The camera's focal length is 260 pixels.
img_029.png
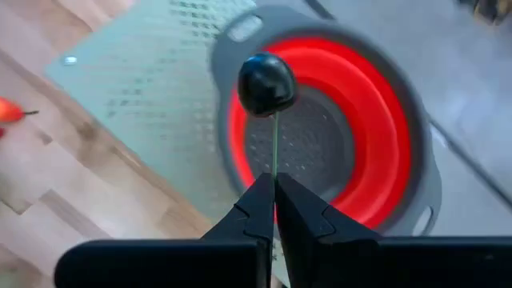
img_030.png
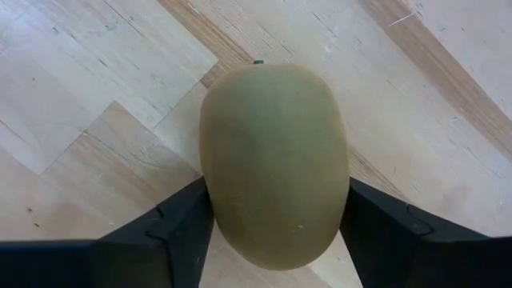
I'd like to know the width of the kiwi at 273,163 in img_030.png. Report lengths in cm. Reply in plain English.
4.8 centimeters

